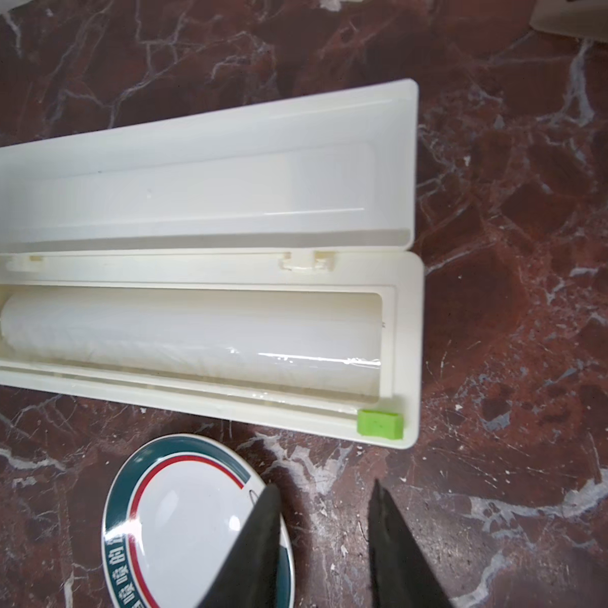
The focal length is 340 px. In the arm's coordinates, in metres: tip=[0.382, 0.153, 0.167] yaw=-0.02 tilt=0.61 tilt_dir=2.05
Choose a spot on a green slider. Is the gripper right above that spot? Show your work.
Green slider: at (375, 423)
Going straight down, the gripper lands at: (372, 428)
Offset right in the image ≈ 0.001 m
Offset up in the image ≈ 0.002 m
Image right, in the arm's axes = (cos(yaw), sin(yaw)) = (cos(-0.02), sin(-0.02)) = (1.000, -0.020)
Image up, in the arm's axes = (-sin(yaw), cos(yaw)) = (0.020, 1.000)
Move = offset right × image right + offset up × image up = 0.001 × (1.000, -0.020) + 0.002 × (0.020, 1.000) = (0.001, 0.002) m
New position = tip + move = (0.382, 0.153) + (0.001, 0.002) = (0.383, 0.155) m
Distance to move = √(0.001² + 0.002²) = 0.002 m
Lined up (within 0.02 m)? 0.002 < 0.02, so yes
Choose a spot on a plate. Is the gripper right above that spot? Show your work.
Plate: at (186, 490)
Going straight down, the gripper lands at: (372, 428)
Offset right in the image ≈ -0.174 m
Offset up in the image ≈ -0.085 m
Image right, in the arm's axes = (cos(yaw), sin(yaw)) = (cos(-0.02), sin(-0.02)) = (1.000, -0.020)
Image up, in the arm's axes = (-sin(yaw), cos(yaw)) = (0.020, 1.000)
Move = offset right × image right + offset up × image up = -0.174 × (1.000, -0.020) + (-0.085) × (0.020, 1.000) = (-0.176, -0.082) m
New position = tip + move = (0.382, 0.153) + (-0.176, -0.082) = (0.206, 0.071) m
Distance to move = √((-0.176)² + (-0.082)²) = 0.194 m
Lined up (within 0.02 m)? 0.194 ≥ 0.02, so no
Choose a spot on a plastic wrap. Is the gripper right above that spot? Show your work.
Plastic wrap: at (301, 340)
Going straight down, the gripper lands at: (372, 428)
Offset right in the image ≈ -0.042 m
Offset up in the image ≈ 0.038 m
Image right, in the arm's axes = (cos(yaw), sin(yaw)) = (cos(-0.02), sin(-0.02)) = (1.000, -0.020)
Image up, in the arm's axes = (-sin(yaw), cos(yaw)) = (0.020, 1.000)
Move = offset right × image right + offset up × image up = -0.042 × (1.000, -0.020) + 0.038 × (0.020, 1.000) = (-0.041, 0.039) m
New position = tip + move = (0.382, 0.153) + (-0.041, 0.039) = (0.341, 0.192) m
Distance to move = √((-0.041)² + 0.039²) = 0.057 m
Lined up (within 0.02 m)? 0.057 ≥ 0.02, so no
